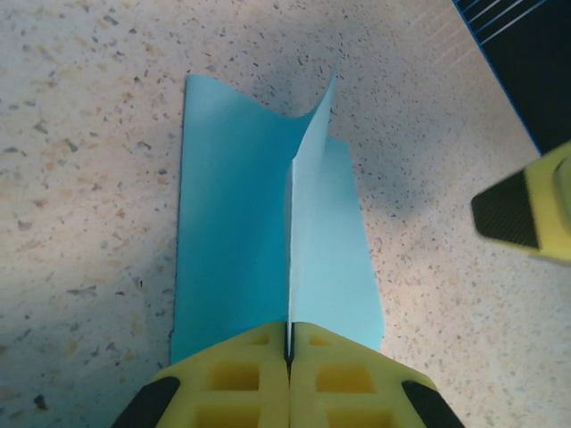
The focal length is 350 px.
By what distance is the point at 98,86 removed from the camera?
0.115 m

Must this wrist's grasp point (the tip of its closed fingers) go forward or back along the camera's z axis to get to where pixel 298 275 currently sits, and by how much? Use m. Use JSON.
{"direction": "forward", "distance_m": 0.043}

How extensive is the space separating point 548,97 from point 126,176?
1.781 ft

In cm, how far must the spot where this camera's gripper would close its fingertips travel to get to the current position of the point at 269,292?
3.5

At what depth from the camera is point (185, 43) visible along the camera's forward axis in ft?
0.476

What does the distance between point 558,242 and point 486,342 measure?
0.386ft

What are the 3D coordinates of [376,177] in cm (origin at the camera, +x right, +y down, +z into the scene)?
(5.2, -2.0, 19.7)

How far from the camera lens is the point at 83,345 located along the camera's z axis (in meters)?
0.088

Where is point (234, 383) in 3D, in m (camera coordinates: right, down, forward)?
(-0.011, 0.035, 0.071)

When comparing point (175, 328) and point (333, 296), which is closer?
point (175, 328)

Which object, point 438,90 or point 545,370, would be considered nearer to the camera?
point 545,370

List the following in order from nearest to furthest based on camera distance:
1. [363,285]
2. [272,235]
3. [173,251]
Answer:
[173,251] → [272,235] → [363,285]

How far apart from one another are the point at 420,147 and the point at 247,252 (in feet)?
0.567

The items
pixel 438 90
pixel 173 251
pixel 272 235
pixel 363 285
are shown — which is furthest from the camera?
pixel 438 90

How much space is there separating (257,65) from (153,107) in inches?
2.56

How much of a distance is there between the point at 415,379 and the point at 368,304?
0.316 ft

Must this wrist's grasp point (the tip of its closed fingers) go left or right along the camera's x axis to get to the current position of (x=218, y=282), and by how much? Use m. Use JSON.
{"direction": "left", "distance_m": 0.024}

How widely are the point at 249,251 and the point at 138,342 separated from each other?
4.8cm

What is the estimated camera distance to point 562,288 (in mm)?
325

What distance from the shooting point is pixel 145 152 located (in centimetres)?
11.7

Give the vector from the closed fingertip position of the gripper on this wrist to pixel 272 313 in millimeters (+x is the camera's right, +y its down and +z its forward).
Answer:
(-6, 2, 32)

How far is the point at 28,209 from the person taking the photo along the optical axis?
0.298 feet

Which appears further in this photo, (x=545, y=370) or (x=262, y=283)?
(x=545, y=370)

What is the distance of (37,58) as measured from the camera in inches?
4.18

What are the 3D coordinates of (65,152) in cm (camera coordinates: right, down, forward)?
(-6.5, -1.8, 10.1)

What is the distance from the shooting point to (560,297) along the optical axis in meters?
0.313

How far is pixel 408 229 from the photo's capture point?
0.199 m
